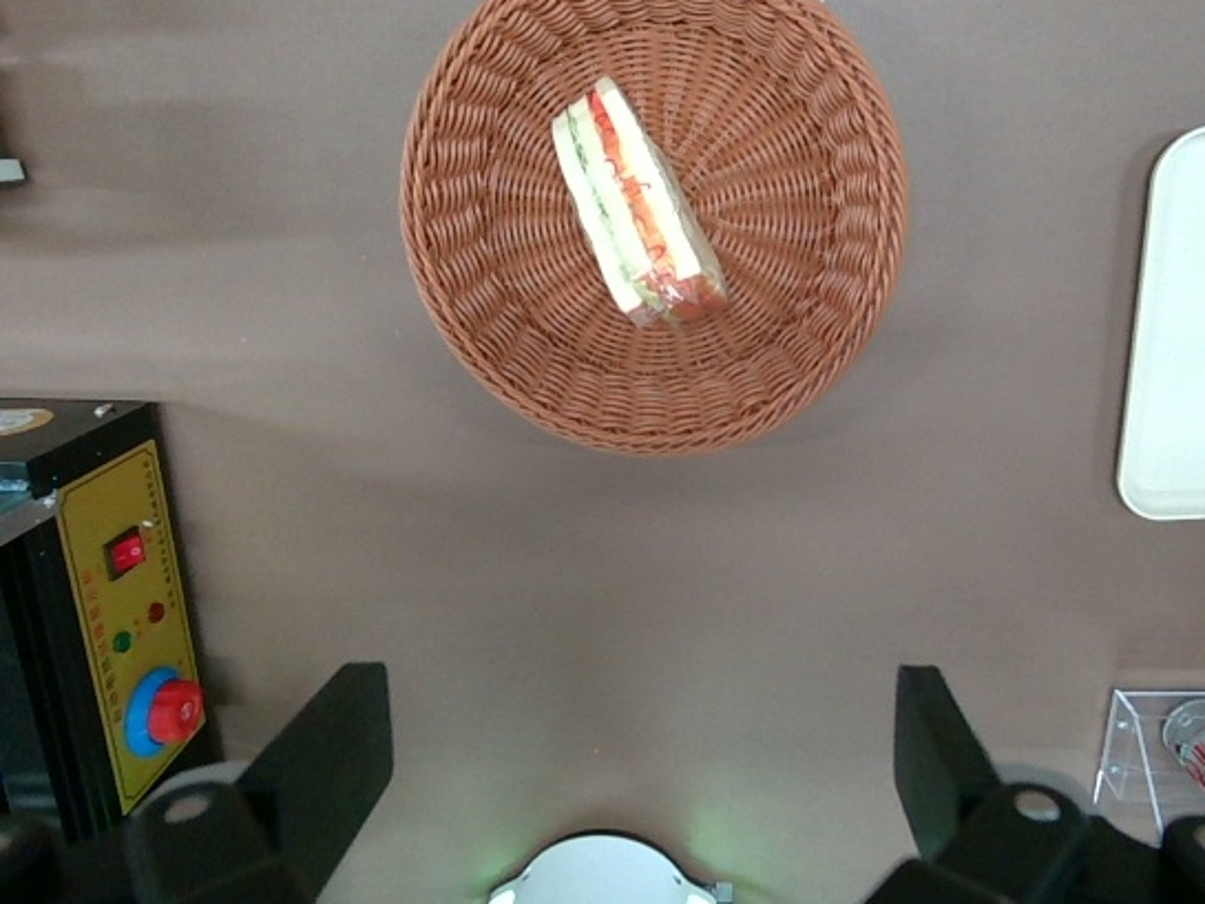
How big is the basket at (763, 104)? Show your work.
Physical span ≈ 28.8 cm
Edge pixels: (475, 16), (836, 377)
Span in pixels = √((836 - 475)² + (377 - 16)²) = 511 px
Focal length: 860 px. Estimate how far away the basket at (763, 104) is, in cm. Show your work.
Distance from the camera = focal length · physical span / span in pixels = 860 · 28.8 / 511 = 48.5 cm
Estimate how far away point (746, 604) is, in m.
0.634
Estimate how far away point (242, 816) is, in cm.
10.4
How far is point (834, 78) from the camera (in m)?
0.478
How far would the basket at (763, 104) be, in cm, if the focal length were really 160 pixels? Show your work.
Distance from the camera = focal length · physical span / span in pixels = 160 · 28.8 / 511 = 9.0 cm
